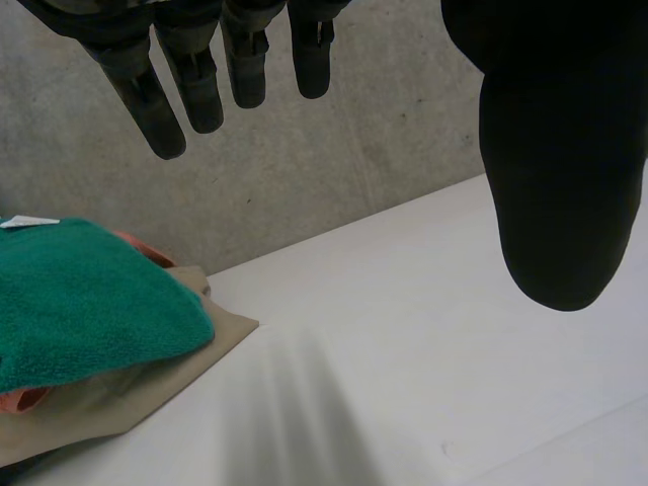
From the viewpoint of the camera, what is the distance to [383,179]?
0.731 meters

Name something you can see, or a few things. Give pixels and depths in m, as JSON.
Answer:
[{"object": "beige cloth", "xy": [152, 380], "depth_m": 0.350}]

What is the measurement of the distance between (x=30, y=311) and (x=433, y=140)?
2.166 feet

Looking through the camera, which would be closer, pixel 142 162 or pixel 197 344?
pixel 197 344

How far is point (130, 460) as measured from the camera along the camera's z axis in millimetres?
299

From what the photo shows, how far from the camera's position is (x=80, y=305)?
0.973 ft

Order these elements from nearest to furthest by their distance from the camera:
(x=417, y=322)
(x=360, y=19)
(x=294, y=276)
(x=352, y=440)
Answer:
1. (x=352, y=440)
2. (x=417, y=322)
3. (x=294, y=276)
4. (x=360, y=19)

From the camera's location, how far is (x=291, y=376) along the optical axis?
33.8 cm

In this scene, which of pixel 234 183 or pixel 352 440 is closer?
pixel 352 440

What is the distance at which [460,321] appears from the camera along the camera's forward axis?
0.338m

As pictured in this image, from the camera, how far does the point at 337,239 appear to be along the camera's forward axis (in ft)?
2.166

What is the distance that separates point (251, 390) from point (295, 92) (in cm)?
49.5

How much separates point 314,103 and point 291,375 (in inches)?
18.90

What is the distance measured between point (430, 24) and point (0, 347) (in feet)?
2.395

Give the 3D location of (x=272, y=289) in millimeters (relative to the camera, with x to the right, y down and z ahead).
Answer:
(-71, 58, 539)

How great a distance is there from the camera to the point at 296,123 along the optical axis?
2.198 ft

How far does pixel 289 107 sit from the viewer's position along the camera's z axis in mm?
661

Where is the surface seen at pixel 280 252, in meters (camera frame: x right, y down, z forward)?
(-0.077, 0.011, 0.694)
